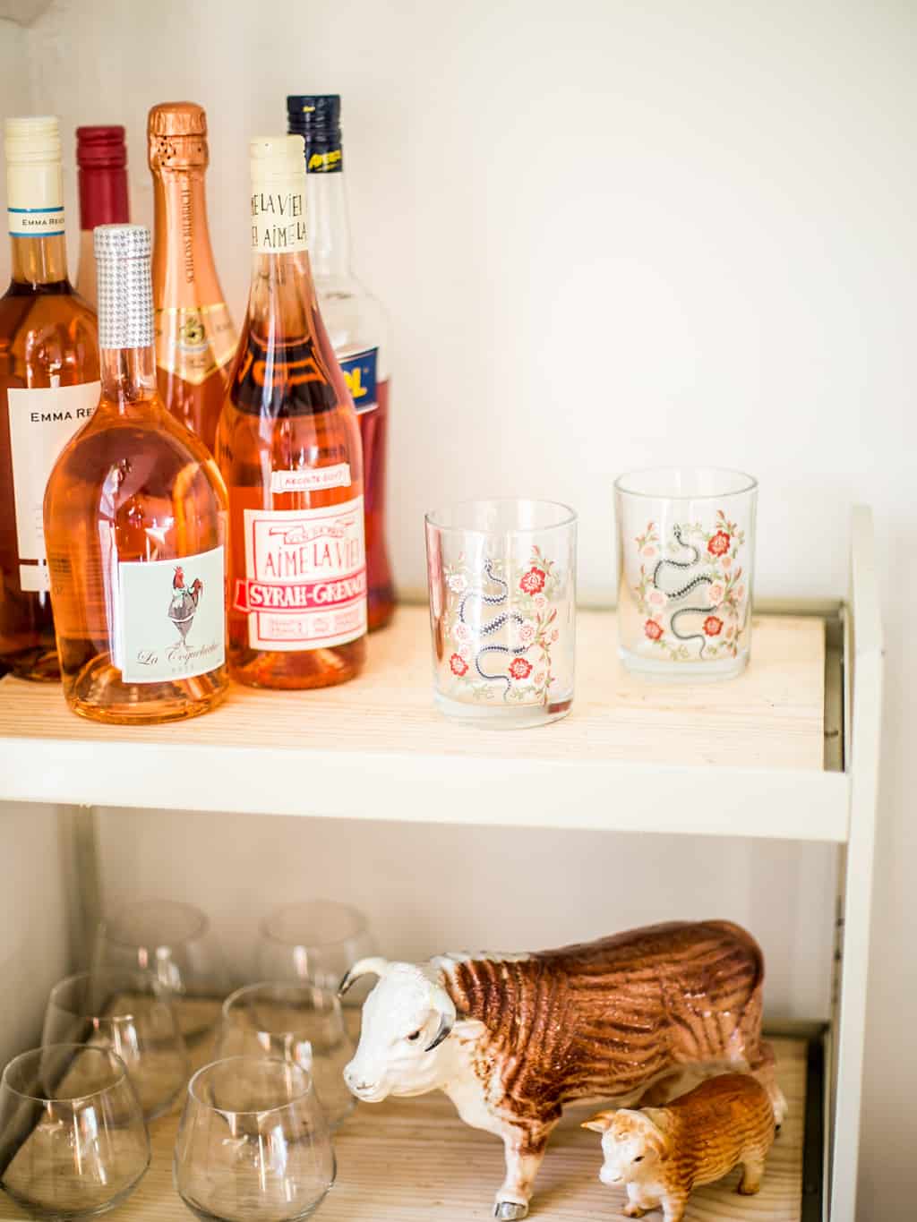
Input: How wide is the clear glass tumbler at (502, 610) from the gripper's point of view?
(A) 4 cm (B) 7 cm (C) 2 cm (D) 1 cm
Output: B
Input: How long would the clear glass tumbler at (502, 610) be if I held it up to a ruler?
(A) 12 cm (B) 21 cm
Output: A
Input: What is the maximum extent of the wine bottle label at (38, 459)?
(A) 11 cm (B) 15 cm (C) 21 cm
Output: A
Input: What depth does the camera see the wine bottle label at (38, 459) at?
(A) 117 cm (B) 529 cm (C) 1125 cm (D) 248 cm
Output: A
